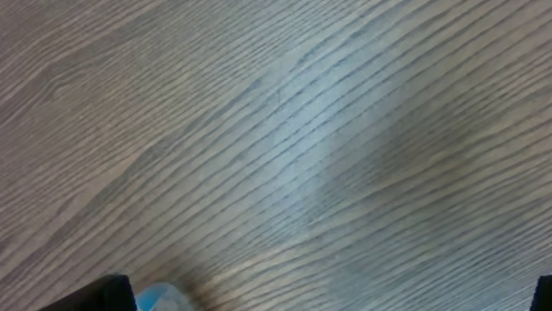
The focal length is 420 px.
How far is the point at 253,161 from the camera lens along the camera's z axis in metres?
0.340

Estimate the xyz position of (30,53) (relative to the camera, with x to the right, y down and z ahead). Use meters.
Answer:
(-0.202, -0.085, 0.370)

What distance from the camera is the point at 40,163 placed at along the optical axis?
14.94 inches

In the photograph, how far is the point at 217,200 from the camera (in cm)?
34.9

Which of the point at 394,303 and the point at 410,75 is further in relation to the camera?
the point at 394,303

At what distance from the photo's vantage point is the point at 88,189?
0.373 meters

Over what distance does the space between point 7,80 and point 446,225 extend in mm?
381

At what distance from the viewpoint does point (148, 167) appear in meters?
0.359

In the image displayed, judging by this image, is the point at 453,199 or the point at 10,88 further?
the point at 10,88

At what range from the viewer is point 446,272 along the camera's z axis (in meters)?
0.317

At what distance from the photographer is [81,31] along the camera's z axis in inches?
14.11

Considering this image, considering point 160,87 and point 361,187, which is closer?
point 361,187

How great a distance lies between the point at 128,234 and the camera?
0.369 m

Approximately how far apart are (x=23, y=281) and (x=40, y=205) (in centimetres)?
7.1

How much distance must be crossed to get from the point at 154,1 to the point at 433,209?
0.275m

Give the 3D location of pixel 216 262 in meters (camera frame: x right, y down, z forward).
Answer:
(-0.048, 0.088, 0.356)

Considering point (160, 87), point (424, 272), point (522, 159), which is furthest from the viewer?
point (160, 87)

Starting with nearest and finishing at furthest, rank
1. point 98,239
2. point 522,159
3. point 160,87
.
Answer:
point 522,159 → point 160,87 → point 98,239

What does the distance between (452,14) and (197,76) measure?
202mm

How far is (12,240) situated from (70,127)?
0.380 feet

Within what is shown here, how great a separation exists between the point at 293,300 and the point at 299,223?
0.064 meters

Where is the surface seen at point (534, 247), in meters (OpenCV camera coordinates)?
(0.199, 0.071, 0.300)

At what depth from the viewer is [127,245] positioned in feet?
1.217
